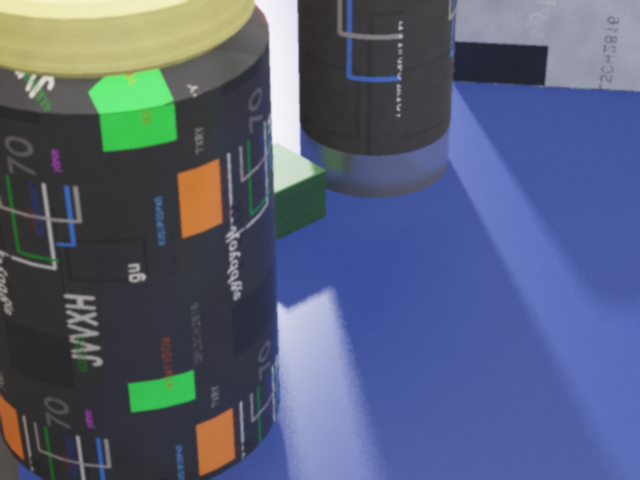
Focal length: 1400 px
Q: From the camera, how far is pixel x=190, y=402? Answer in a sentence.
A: Pixel x=190, y=402 appears at a camera distance of 302 mm.
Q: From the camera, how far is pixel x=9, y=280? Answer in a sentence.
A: Pixel x=9, y=280 appears at a camera distance of 287 mm.
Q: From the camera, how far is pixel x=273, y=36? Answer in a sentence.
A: Pixel x=273, y=36 appears at a camera distance of 523 mm.
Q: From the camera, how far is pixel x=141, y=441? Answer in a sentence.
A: Pixel x=141, y=441 appears at a camera distance of 303 mm.
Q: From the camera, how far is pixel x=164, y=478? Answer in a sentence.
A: Pixel x=164, y=478 appears at a camera distance of 311 mm.
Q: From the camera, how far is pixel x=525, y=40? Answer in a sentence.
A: Pixel x=525, y=40 appears at a camera distance of 478 mm.
